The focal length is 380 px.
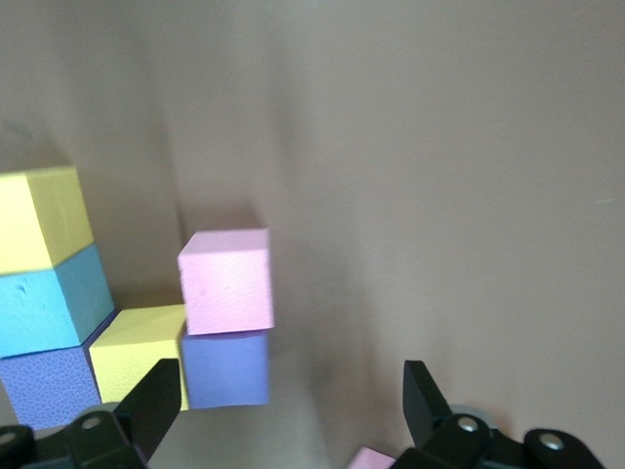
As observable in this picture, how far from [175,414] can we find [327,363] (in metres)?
0.228

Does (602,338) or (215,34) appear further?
(602,338)

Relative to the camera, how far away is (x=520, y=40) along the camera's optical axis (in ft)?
0.979

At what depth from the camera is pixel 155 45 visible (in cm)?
27.4

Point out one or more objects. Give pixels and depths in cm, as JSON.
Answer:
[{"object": "yellow block", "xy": [39, 216], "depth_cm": 24.3}, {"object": "light blue block", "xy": [49, 298], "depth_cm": 25.4}, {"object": "pink block", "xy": [227, 278], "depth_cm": 25.6}]

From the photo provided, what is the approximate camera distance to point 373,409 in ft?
1.234

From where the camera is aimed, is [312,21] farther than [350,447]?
No

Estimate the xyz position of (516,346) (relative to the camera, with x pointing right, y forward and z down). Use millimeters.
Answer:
(199, 373, 107)

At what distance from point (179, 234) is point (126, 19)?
161 millimetres

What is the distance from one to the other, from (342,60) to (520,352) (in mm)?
323

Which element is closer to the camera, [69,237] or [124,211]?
[69,237]

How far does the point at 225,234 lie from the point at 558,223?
0.297 m

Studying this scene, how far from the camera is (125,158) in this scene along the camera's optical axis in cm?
29.2

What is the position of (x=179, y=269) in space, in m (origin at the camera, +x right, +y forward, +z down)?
(-0.115, 0.319, 0.026)

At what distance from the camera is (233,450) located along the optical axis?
0.372 meters

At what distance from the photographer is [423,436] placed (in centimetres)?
12.1

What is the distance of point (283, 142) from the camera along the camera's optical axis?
0.301m

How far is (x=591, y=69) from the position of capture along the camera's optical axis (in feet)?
1.018
